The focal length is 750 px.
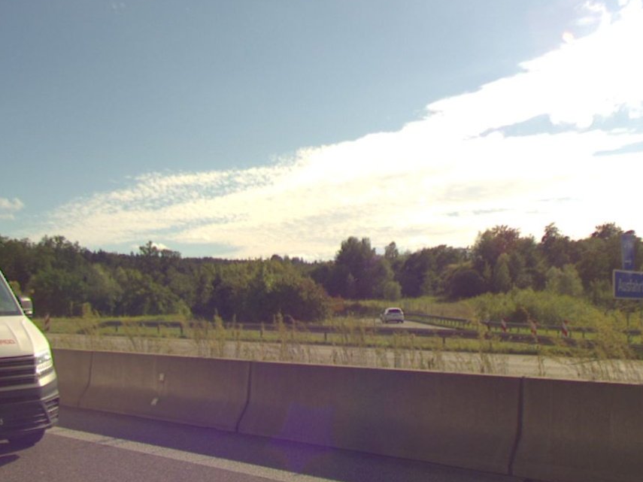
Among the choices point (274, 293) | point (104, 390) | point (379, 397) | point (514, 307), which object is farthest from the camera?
point (514, 307)

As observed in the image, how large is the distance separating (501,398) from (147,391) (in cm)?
532

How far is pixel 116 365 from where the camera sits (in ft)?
35.2

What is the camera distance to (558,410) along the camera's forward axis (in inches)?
246

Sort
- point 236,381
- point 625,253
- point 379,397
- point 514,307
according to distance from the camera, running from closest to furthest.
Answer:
point 379,397 < point 236,381 < point 625,253 < point 514,307

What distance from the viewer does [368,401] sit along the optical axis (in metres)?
7.61

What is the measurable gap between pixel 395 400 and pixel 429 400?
434 mm

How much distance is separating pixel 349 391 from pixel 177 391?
2.91 metres

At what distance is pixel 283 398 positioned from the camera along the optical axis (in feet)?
27.7

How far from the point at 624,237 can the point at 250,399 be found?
20.3 m

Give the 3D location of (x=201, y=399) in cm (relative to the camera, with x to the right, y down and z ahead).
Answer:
(-148, 193, 925)

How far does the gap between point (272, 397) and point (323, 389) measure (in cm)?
77

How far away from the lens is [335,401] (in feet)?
26.0

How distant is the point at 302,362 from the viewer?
27.2 ft

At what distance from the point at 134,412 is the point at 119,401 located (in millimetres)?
488

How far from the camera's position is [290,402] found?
8.31 metres

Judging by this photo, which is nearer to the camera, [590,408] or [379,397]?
[590,408]

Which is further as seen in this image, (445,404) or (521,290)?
(521,290)

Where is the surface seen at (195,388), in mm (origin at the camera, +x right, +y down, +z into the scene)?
(-1599, 1822, 9452)

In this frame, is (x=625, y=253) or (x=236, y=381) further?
(x=625, y=253)

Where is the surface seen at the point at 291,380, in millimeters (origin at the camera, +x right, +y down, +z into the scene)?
(-335, 1526, 8380)

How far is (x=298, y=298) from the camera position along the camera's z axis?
52.5 m

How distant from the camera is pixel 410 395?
23.8 feet
